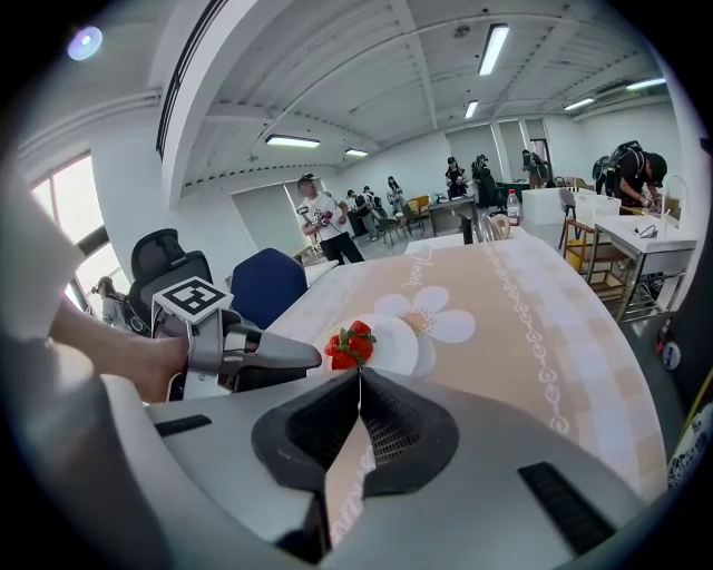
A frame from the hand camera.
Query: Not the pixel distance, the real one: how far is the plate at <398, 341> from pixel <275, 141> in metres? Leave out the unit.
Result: 3.05
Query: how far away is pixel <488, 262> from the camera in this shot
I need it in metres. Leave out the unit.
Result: 0.29
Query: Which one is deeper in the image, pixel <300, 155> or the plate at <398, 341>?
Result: pixel <300, 155>
